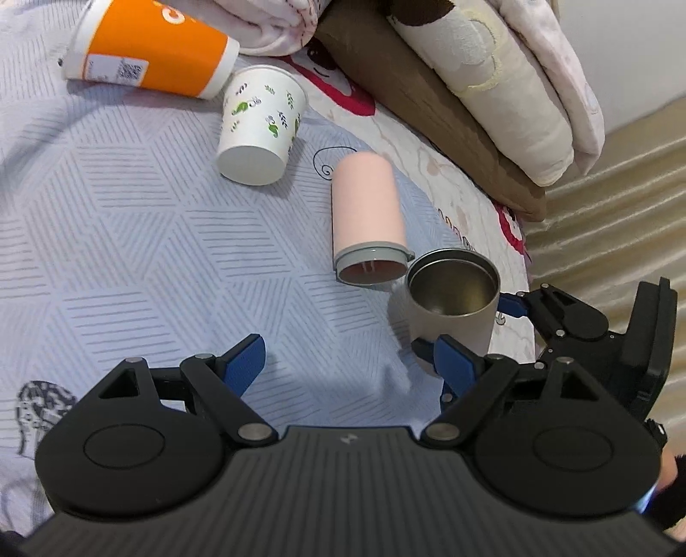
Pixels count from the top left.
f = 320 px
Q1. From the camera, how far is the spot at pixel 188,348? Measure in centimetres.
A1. ~17.6 centimetres.

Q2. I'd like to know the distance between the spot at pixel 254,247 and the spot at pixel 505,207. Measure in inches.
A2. ~26.2 inches.

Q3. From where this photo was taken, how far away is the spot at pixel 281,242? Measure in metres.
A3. ~0.249 metres.

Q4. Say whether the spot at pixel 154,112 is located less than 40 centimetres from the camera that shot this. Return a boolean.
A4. True

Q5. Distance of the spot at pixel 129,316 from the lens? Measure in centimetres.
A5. ~15.7 centimetres.

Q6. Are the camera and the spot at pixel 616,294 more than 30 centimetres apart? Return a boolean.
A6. True

